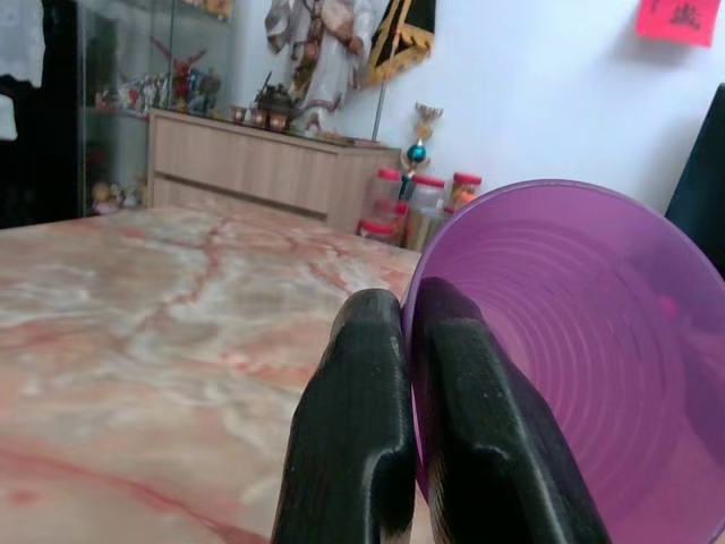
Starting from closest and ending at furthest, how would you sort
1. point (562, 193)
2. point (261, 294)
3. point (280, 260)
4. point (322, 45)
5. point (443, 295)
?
point (443, 295), point (562, 193), point (261, 294), point (280, 260), point (322, 45)

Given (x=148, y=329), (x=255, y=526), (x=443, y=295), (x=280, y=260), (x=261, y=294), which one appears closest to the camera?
(x=443, y=295)

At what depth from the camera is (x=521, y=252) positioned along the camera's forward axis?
0.426ft

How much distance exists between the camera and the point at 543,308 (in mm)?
138

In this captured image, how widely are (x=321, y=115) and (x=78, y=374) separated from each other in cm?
118.8

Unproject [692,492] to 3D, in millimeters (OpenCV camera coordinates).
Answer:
(68, 45, 97)

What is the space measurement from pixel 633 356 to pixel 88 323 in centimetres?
46.2

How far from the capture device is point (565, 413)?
12.7cm

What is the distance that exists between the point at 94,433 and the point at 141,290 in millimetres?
248

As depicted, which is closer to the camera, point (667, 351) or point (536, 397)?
point (536, 397)

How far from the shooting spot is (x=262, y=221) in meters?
0.946

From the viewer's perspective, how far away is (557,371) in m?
0.135

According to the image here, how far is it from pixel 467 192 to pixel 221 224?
0.903 m

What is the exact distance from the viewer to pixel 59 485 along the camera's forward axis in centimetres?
26.6

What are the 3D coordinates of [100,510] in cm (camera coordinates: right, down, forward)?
(-14.9, 13.1, 25.6)

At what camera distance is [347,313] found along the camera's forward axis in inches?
3.19

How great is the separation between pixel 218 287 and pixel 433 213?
0.908 meters

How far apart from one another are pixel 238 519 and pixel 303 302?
0.348m

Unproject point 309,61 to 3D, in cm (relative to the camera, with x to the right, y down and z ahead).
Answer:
(-17.7, -64.4, 139.4)

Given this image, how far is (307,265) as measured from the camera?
745mm

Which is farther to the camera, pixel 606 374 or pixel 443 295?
pixel 606 374

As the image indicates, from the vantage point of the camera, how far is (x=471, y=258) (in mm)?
130

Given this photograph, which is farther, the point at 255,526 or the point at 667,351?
the point at 255,526
